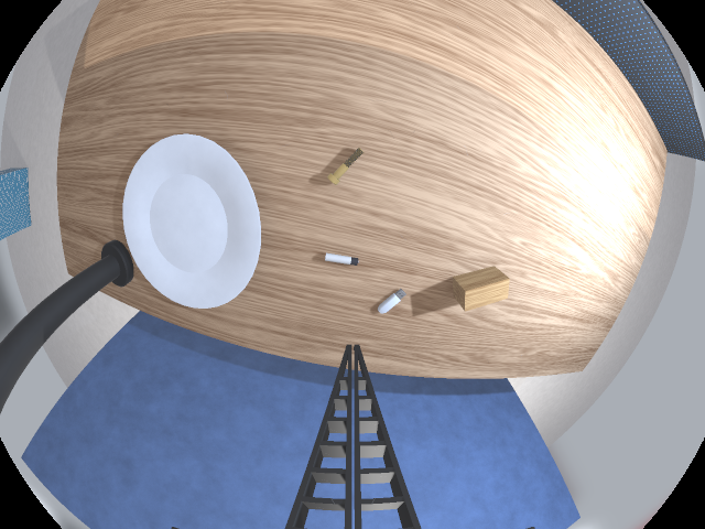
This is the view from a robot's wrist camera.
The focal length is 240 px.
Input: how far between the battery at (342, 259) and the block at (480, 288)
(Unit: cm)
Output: 19.6
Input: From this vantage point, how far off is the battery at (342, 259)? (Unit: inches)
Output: 12.6
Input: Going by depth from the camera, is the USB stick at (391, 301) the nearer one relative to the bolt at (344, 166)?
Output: No
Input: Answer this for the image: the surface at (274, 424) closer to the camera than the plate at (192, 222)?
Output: No
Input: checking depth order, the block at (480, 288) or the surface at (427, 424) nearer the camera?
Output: block at (480, 288)
